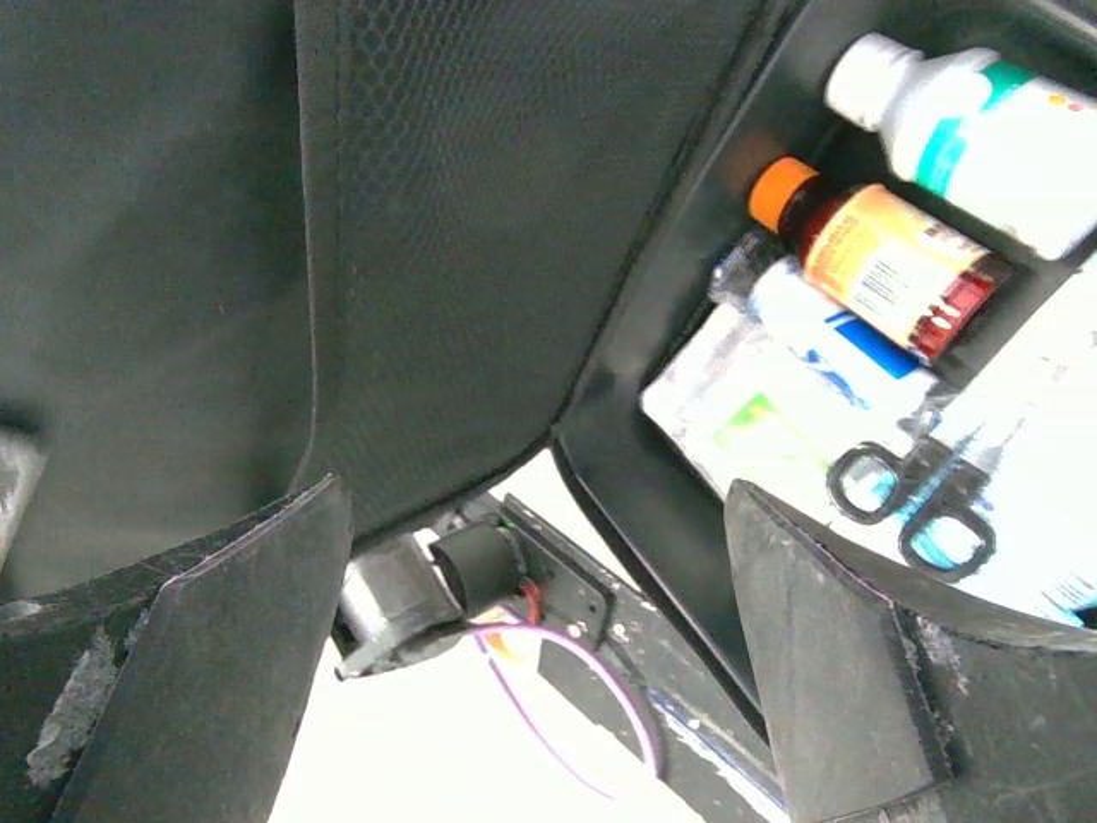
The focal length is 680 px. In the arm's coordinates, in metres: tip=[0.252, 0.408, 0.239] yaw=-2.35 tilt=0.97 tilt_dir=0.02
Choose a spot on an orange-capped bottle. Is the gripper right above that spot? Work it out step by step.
Orange-capped bottle: pixel (916, 278)
Spot straight below the gripper: (875, 374)
Gap right in the picture ≈ 0.015 m
Gap up in the picture ≈ 0.039 m
Picture right, in the arm's axes = (cos(yaw), sin(yaw)) = (cos(-2.35), sin(-2.35)) = (-0.703, -0.711)
Picture up, in the arm's axes = (-sin(yaw), cos(yaw)) = (0.711, -0.703)
Move = gap right * picture right + gap up * picture up = 0.015 * (-0.703, -0.711) + 0.039 * (0.711, -0.703) = (0.017, -0.038) m
Goal = tip + move = (0.252, 0.408) + (0.017, -0.038) = (0.269, 0.370) m
Distance to move = sqrt(0.017^2 + (-0.038)^2) = 0.042 m
Lined up (within 0.02 m)? 0.042 >= 0.02, so no
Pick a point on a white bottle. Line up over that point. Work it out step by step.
White bottle: pixel (977, 129)
Spot straight below the gripper: (875, 374)
Gap right in the picture ≈ 0.029 m
Gap up in the picture ≈ 0.088 m
Picture right, in the arm's axes = (cos(yaw), sin(yaw)) = (cos(-2.35), sin(-2.35)) = (-0.703, -0.711)
Picture up, in the arm's axes = (-sin(yaw), cos(yaw)) = (0.711, -0.703)
Move = gap right * picture right + gap up * picture up = 0.029 * (-0.703, -0.711) + 0.088 * (0.711, -0.703) = (0.042, -0.082) m
Goal = tip + move = (0.252, 0.408) + (0.042, -0.082) = (0.294, 0.326) m
Distance to move = sqrt(0.042^2 + (-0.082)^2) = 0.092 m
Lined up before the move (within 0.02 m)? 0.092 >= 0.02, so no
